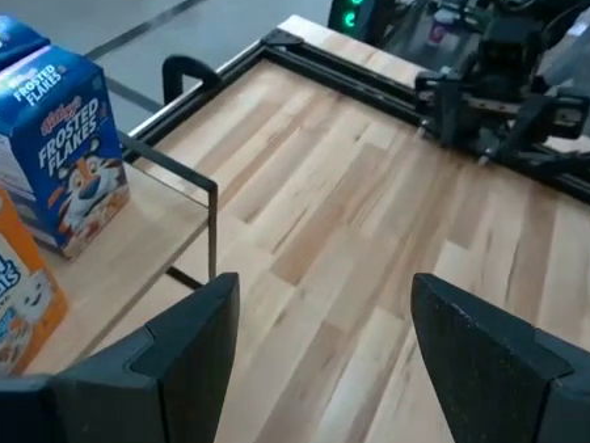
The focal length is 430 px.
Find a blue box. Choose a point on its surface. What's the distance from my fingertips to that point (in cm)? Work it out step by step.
Where the fingertips would meet: pixel (331, 294), depth ≈ 11.0 cm
Blue box: pixel (34, 119), depth ≈ 22.3 cm
Forward = object depth − fingertip depth = 22.3 − 11.0 = 11.3 cm
Right of the fingertips ≈ -14.6 cm
Down from the fingertips ≈ -7.2 cm
Total distance = √(forward² + right² + down²) = √(11.3² + (-14.6)² + (-7.2)²) = 19.8 cm
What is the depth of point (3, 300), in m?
0.218
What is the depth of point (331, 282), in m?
0.499
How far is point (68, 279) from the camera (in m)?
0.295
